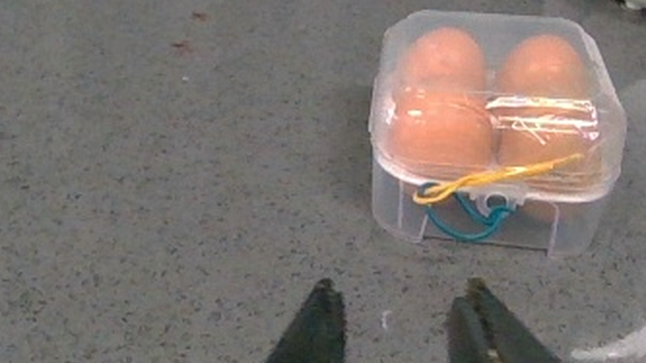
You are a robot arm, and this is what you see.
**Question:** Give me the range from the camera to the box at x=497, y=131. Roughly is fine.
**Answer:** 305 mm from the camera.

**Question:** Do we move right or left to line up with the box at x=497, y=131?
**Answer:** Right!

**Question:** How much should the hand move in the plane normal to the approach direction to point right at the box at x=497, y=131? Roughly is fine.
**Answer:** It's 61 mm right and 79 mm down in the gripper's frame.

